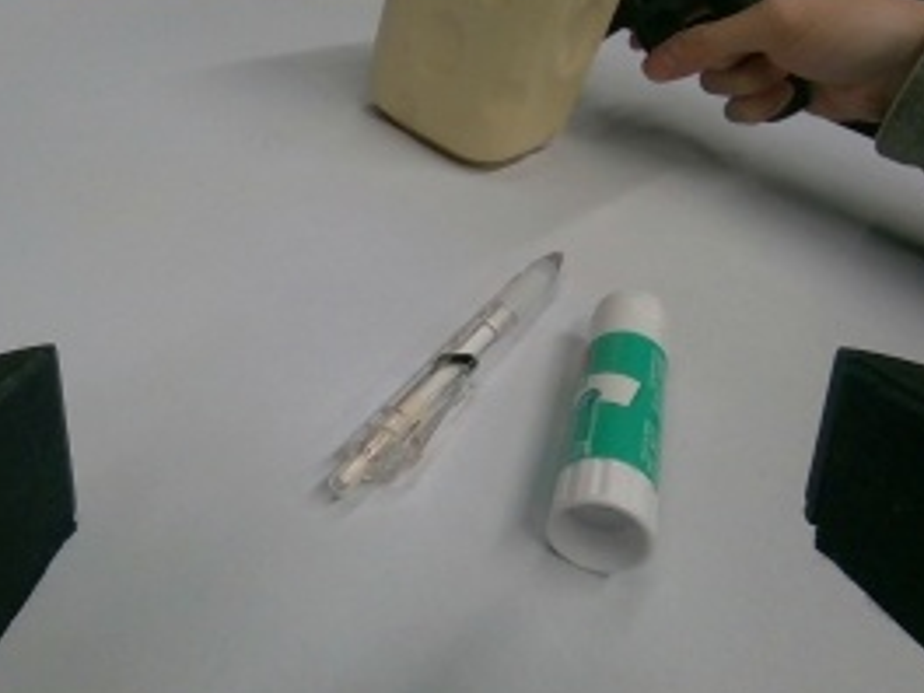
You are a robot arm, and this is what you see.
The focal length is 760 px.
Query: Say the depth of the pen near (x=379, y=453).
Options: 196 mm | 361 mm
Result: 196 mm
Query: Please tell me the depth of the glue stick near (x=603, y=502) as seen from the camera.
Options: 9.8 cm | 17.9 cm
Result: 17.9 cm
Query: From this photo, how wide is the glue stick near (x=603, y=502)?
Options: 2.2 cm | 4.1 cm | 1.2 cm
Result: 2.2 cm
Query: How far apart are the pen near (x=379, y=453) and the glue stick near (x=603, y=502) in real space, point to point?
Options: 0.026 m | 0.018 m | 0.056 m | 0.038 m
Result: 0.056 m
